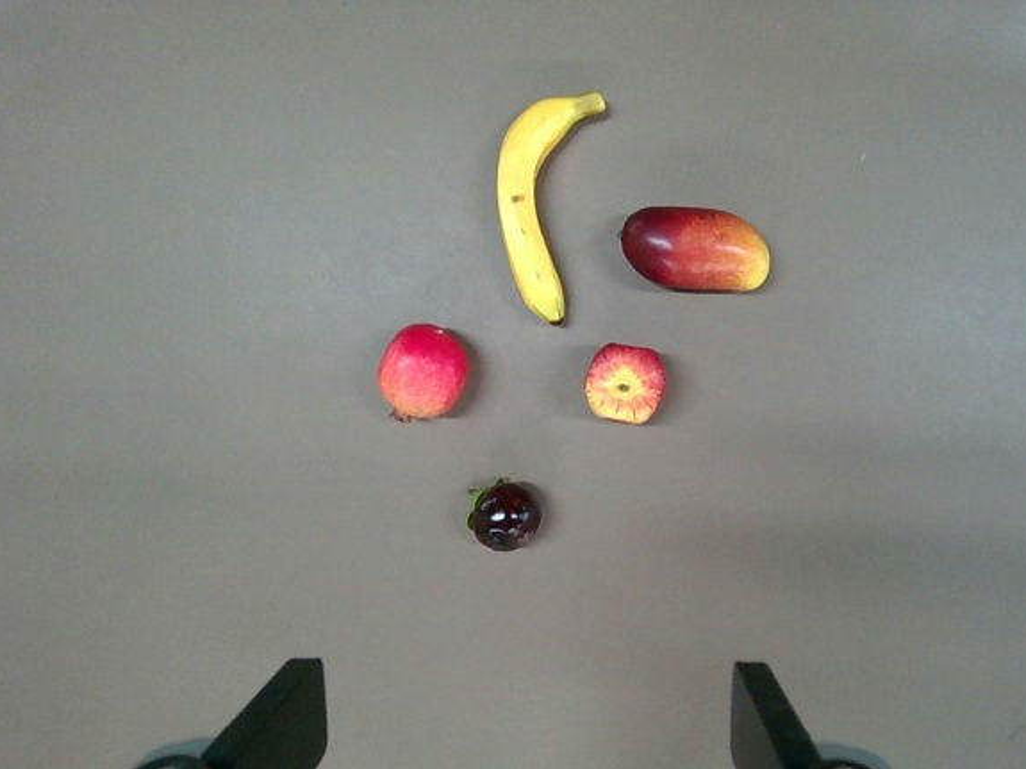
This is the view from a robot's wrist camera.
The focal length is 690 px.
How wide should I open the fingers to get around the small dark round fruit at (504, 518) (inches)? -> 2.4 inches
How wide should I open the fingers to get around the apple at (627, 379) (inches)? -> 2.5 inches
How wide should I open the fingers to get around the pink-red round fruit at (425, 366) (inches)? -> 2.9 inches
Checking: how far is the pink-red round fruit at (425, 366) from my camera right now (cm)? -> 56.6 centimeters
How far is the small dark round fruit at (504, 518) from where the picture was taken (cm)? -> 59.6 centimeters
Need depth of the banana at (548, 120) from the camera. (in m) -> 0.567 meters
